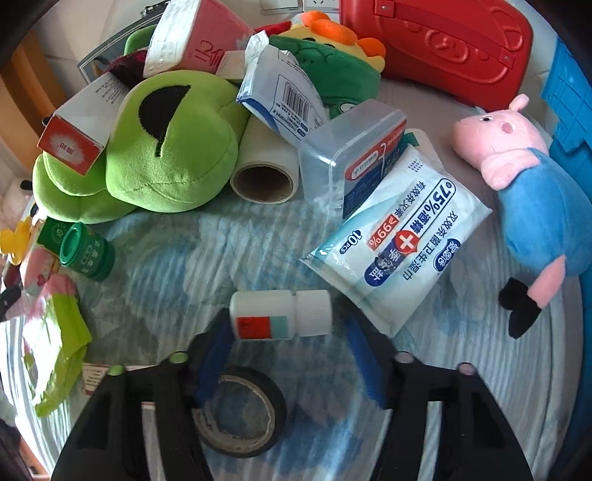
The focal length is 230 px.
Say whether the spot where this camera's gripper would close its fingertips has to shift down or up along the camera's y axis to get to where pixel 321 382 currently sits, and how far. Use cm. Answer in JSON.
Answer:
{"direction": "down", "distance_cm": 4.5}

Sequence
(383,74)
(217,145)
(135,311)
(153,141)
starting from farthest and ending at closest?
(383,74)
(135,311)
(217,145)
(153,141)

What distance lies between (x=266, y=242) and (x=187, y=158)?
8.3cm

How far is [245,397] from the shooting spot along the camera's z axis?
0.409 feet

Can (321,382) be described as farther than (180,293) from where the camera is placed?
No

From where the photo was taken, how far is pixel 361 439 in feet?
0.347

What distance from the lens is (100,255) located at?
15.6cm

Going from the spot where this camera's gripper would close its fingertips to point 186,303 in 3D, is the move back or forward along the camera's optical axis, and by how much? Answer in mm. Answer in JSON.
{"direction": "forward", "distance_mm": 25}

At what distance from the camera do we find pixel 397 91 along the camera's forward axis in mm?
250

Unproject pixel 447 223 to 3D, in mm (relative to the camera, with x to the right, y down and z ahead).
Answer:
(96, -18, 116)

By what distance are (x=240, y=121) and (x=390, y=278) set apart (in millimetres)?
161

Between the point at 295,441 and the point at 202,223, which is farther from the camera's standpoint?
the point at 202,223

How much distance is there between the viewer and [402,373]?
6.5 cm

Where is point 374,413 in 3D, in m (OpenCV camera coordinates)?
(0.054, 0.103, 0.113)

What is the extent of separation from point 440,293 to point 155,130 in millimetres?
221

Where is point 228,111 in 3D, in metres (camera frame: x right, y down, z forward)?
(-0.048, -0.109, 0.147)

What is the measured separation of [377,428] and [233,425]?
95 millimetres

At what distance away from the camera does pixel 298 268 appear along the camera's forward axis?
0.158 m

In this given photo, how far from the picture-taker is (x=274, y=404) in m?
0.110

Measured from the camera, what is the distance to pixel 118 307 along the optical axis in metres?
0.157

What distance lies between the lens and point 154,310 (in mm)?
154

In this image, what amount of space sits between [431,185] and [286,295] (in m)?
0.111

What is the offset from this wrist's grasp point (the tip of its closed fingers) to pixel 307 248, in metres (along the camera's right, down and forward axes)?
(0.010, -0.039, 0.034)

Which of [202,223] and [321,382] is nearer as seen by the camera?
[321,382]

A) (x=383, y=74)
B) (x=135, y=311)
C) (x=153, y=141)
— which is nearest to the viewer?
(x=153, y=141)

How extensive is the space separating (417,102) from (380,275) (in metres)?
0.285

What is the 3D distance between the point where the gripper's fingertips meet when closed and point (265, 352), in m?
0.034
